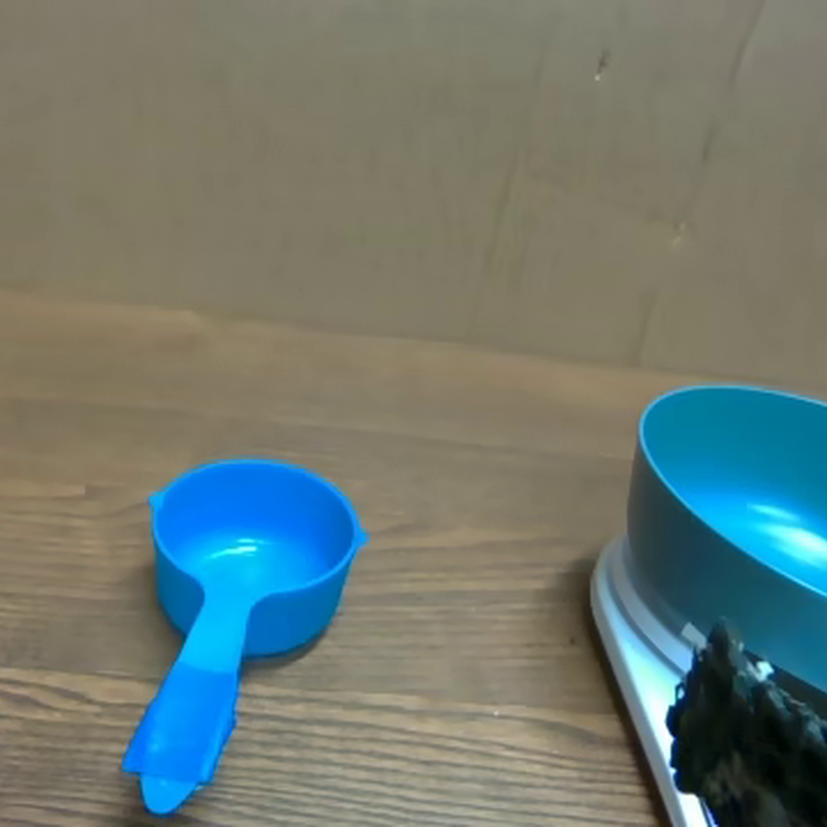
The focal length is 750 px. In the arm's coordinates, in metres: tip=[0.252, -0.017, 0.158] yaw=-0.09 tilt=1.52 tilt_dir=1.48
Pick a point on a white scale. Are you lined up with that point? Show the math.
White scale: at (651, 653)
Where the gripper would land, going straight down: below the picture
Error right in the picture: about 0.154 m
Error up in the picture: about 0.160 m
Picture right, in the arm's axes = (cos(yaw), sin(yaw)) = (cos(-0.09), sin(-0.09)) = (0.996, -0.090)
Picture up, in the arm's axes = (-sin(yaw), cos(yaw)) = (0.090, 0.996)
Move = error right * picture right + error up * picture up = 0.154 * (0.996, -0.090) + 0.160 * (0.090, 0.996) = (0.168, 0.145) m
Goal = tip + move = (0.252, -0.017) + (0.168, 0.145) = (0.420, 0.128) m
Distance to move = sqrt(0.168^2 + 0.145^2) = 0.222 m
Lined up (within 0.02 m)? 0.222 >= 0.02, so no
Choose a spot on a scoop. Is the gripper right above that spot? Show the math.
Scoop: at (258, 529)
Where the gripper would land, going straight down: below the picture
Error right in the picture: about -0.018 m
Error up in the picture: about 0.221 m
Picture right, in the arm's axes = (cos(yaw), sin(yaw)) = (cos(-0.09), sin(-0.09)) = (0.996, -0.090)
Picture up, in the arm's axes = (-sin(yaw), cos(yaw)) = (0.090, 0.996)
Move = error right * picture right + error up * picture up = -0.018 * (0.996, -0.090) + 0.221 * (0.090, 0.996) = (0.002, 0.222) m
Goal = tip + move = (0.252, -0.017) + (0.002, 0.222) = (0.254, 0.205) m
Distance to move = sqrt(0.002^2 + 0.222^2) = 0.222 m
Lined up (within 0.02 m)? 0.222 >= 0.02, so no
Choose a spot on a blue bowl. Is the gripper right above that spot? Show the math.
Blue bowl: at (825, 531)
Where the gripper would land, going straight down: below the picture
Error right in the picture: about 0.260 m
Error up in the picture: about 0.228 m
Picture right, in the arm's axes = (cos(yaw), sin(yaw)) = (cos(-0.09), sin(-0.09)) = (0.996, -0.090)
Picture up, in the arm's axes = (-sin(yaw), cos(yaw)) = (0.090, 0.996)
Move = error right * picture right + error up * picture up = 0.260 * (0.996, -0.090) + 0.228 * (0.090, 0.996) = (0.279, 0.204) m
Goal = tip + move = (0.252, -0.017) + (0.279, 0.204) = (0.531, 0.187) m
Distance to move = sqrt(0.279^2 + 0.204^2) = 0.346 m
Lined up (within 0.02 m)? 0.346 >= 0.02, so no
